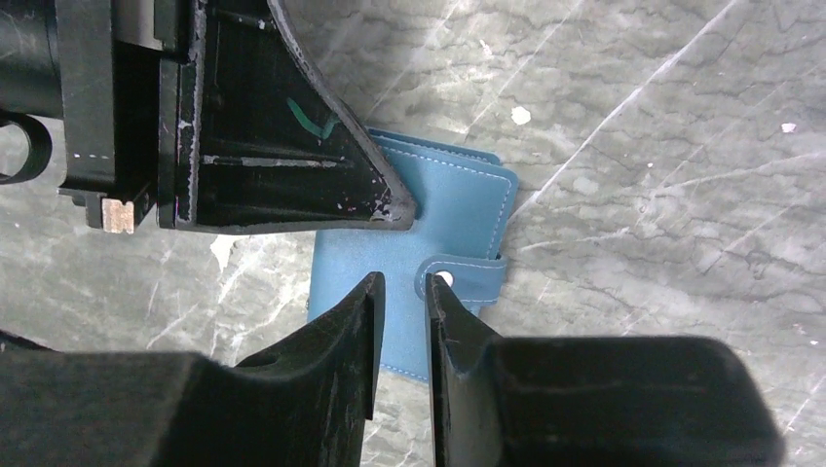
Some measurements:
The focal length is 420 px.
Prompt: Horizontally speaking, is the wallet right of the tool tip?
Response: Yes.

Prompt: Compute the distance along the gripper's forward axis from the finger tips to the wallet.
Response: About 4.1 cm.

